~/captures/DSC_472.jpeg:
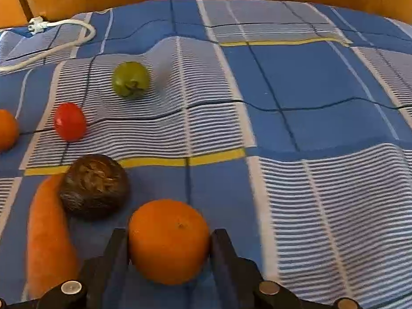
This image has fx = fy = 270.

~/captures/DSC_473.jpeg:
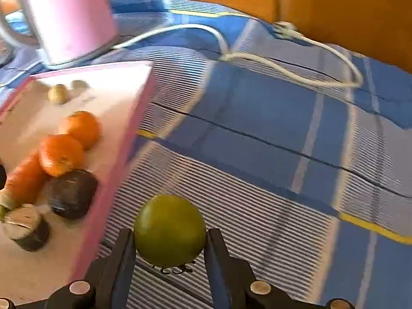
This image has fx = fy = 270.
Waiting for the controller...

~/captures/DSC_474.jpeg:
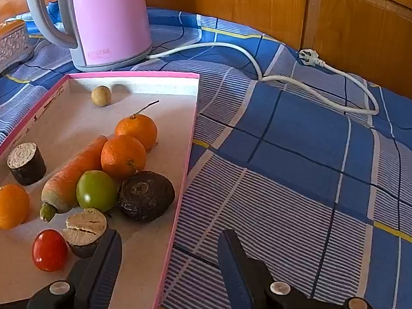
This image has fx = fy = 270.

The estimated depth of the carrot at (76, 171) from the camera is 20.9 centimeters.
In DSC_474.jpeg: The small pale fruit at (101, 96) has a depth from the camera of 30.9 centimeters.
